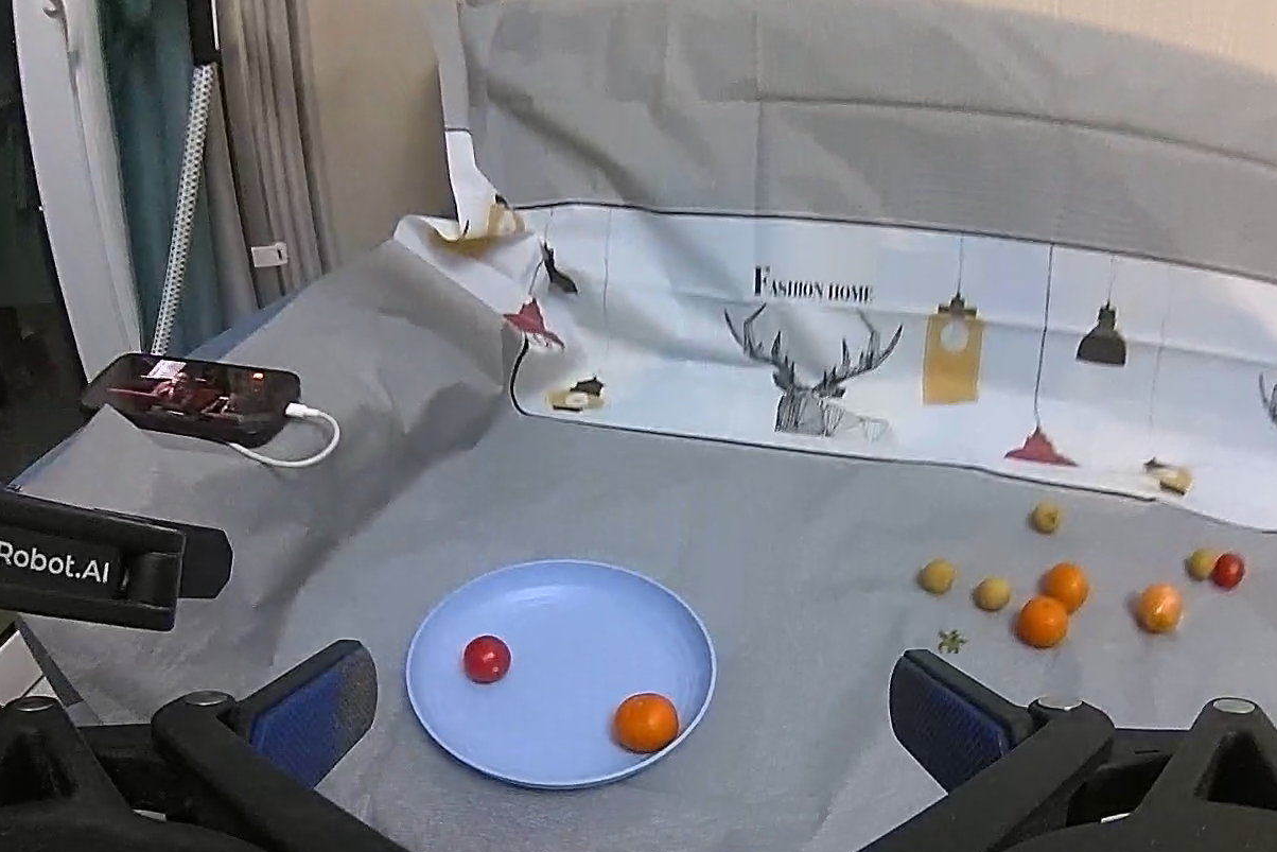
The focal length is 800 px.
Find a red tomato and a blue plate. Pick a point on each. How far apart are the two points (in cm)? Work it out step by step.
Red tomato: at (486, 656), depth ≈ 49.9 cm
Blue plate: at (592, 637), depth ≈ 53.9 cm
Difference across the image ≈ 6.7 cm
Depth difference = 53.9 − 49.9 = 4.0 cm
Distance = √(difference across the image² + depth difference²) = √(6.7² + 4.0²) = 7.8 cm
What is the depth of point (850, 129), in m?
0.739
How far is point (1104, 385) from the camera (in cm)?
73.5
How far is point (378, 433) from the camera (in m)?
0.586
